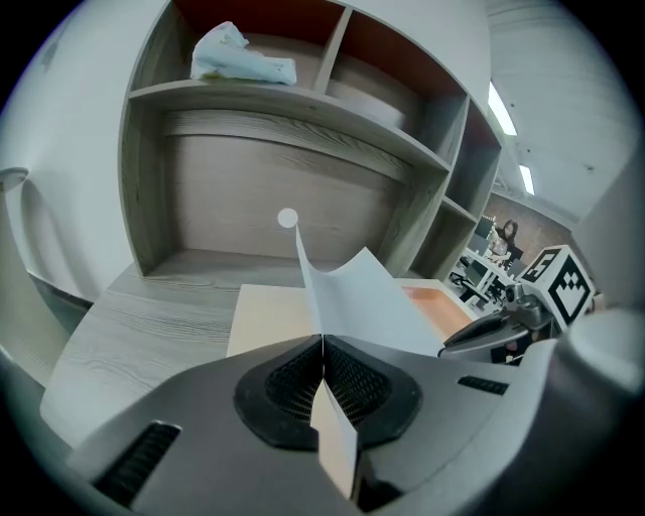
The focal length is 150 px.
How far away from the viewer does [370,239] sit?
454 mm

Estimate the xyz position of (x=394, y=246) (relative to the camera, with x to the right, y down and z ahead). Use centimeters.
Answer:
(21.3, -4.0, 41.5)

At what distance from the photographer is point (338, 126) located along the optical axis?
0.771 ft

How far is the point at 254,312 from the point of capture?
8.79 inches

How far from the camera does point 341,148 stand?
0.952ft

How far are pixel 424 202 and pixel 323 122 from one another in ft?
0.957

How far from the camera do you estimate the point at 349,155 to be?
30.3 centimetres

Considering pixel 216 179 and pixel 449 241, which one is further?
pixel 449 241

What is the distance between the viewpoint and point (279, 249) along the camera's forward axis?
0.402 meters

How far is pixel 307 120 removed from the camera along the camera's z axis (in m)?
0.232

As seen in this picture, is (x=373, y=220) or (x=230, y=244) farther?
(x=373, y=220)

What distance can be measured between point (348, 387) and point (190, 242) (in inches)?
17.71

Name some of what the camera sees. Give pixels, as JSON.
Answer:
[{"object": "shelf", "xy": [281, 116]}]

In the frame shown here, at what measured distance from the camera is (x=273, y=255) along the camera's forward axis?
1.329ft

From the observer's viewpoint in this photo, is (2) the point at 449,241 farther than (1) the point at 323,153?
Yes

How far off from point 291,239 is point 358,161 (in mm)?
255

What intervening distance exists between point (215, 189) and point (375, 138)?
35.8cm

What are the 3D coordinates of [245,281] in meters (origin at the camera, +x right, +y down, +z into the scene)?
(-0.158, 0.045, 0.297)
